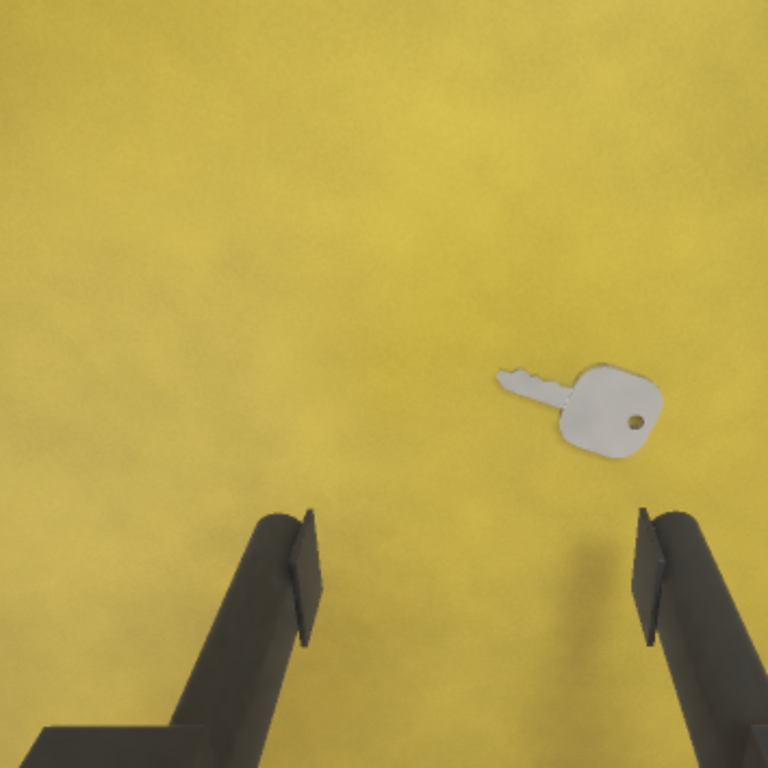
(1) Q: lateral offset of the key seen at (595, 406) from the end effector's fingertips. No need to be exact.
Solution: Right 1 inch.
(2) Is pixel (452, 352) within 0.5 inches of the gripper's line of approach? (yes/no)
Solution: No.
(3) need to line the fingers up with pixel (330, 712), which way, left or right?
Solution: Left.
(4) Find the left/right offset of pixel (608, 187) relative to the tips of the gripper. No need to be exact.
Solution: Right 1 inch.
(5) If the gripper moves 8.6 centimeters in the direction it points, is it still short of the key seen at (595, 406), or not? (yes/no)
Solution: No.
